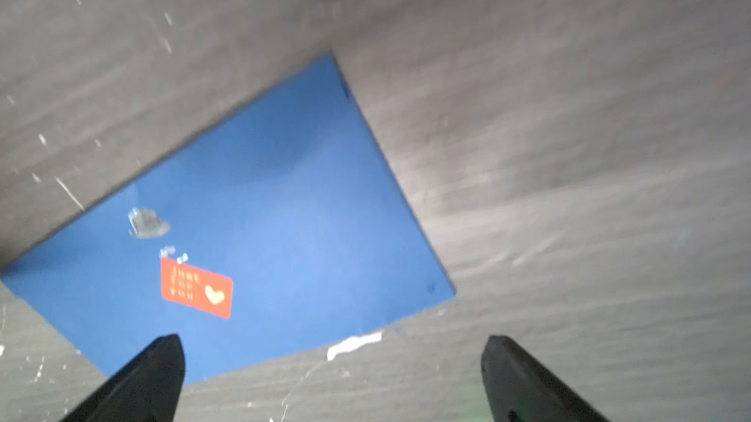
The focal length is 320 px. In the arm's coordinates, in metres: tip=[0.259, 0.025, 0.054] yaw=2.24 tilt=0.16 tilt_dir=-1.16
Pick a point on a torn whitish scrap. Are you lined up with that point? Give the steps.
Torn whitish scrap: pixel (146, 222)
Spot straight below the gripper: (362, 247)
Offset right in the image ≈ -0.100 m
Offset up in the image ≈ 0.001 m
Image right, in the arm's axes = (cos(yaw), sin(yaw)) = (cos(2.24), sin(2.24)) = (-0.620, 0.784)
Image up, in the arm's axes = (-sin(yaw), cos(yaw)) = (-0.784, -0.620)
Move = offset right · image right + offset up · image up = -0.100 · (-0.620, 0.784) + 0.001 · (-0.784, -0.620) = (0.061, -0.079) m
Target = tip + move = (0.259, 0.025) + (0.061, -0.079) = (0.320, -0.054) m
Distance to move = √(0.061² + (-0.079)²) = 0.100 m
Lined up (within 0.02 m)? 0.100 ≥ 0.02, so no
